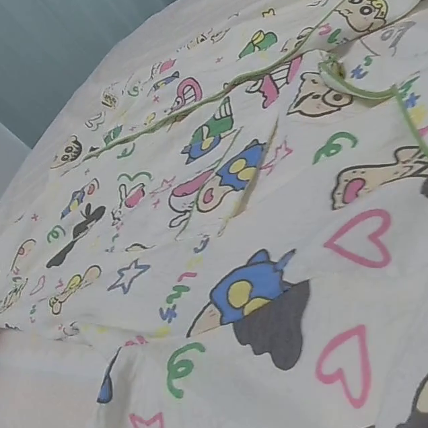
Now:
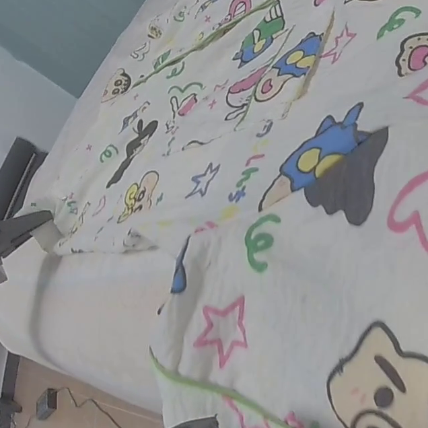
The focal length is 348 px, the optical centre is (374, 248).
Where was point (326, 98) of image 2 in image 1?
[262, 226]
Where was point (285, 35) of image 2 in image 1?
[232, 137]
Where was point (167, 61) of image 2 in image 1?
[118, 138]
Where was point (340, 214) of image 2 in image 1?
[266, 356]
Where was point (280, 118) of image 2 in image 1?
[217, 234]
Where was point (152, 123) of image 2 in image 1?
[99, 209]
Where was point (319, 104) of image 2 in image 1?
[254, 230]
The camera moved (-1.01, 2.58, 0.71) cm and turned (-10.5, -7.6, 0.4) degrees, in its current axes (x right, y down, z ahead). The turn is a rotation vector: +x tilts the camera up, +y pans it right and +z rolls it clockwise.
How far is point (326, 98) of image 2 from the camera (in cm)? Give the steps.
Same point in image 1: (262, 226)
Lens distortion: too large to triangulate
Depth by eye ≈ 14.2 cm
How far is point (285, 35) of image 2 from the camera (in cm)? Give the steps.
Same point in image 1: (232, 137)
Lens distortion: too large to triangulate
Depth by eye ≈ 19.8 cm
